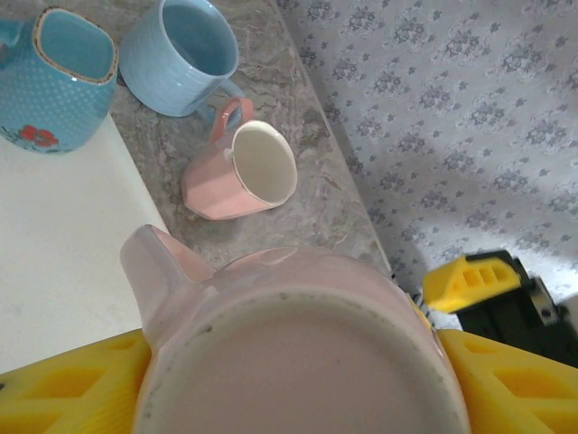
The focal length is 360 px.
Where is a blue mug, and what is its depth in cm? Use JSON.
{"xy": [191, 70], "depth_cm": 33.2}
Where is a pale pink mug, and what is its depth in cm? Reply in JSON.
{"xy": [226, 192], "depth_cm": 32.6}
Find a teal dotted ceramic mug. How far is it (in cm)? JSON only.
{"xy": [59, 61], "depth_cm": 22.8}
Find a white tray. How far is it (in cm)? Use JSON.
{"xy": [70, 207], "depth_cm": 30.6}
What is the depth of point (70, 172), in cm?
31.1
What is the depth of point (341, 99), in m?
0.689
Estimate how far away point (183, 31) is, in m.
0.374
